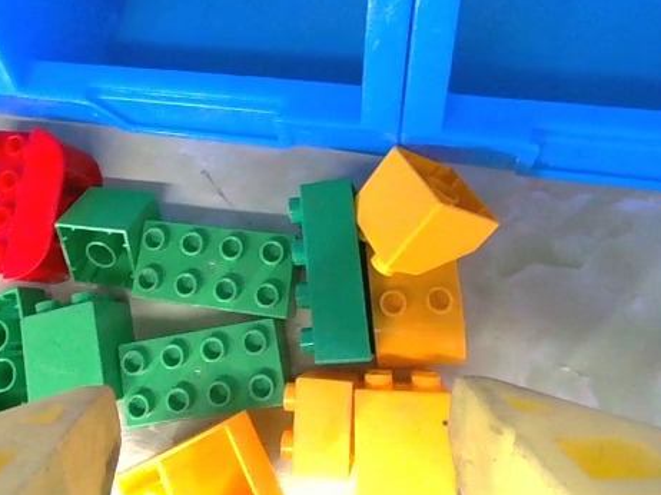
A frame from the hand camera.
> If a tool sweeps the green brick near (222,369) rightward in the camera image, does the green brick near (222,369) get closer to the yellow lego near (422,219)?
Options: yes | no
yes
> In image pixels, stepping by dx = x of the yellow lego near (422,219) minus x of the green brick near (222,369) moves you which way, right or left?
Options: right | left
right
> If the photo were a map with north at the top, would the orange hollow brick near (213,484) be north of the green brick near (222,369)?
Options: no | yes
no
